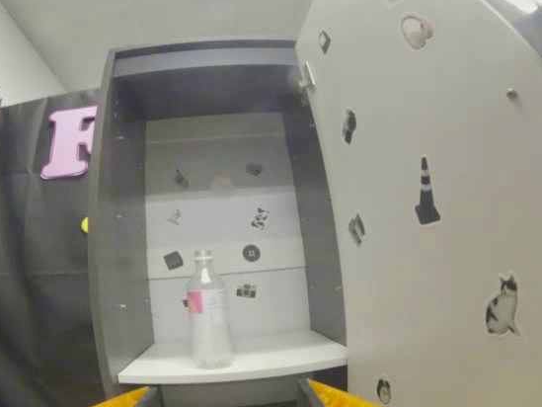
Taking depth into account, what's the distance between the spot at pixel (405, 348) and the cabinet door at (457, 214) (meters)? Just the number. 0.16
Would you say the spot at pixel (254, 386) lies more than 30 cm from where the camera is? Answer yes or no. Yes.
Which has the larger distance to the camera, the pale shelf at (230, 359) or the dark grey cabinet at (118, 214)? dark grey cabinet
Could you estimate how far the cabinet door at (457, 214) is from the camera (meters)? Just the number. 0.21
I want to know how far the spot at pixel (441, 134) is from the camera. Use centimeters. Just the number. 22
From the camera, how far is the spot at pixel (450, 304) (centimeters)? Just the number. 21
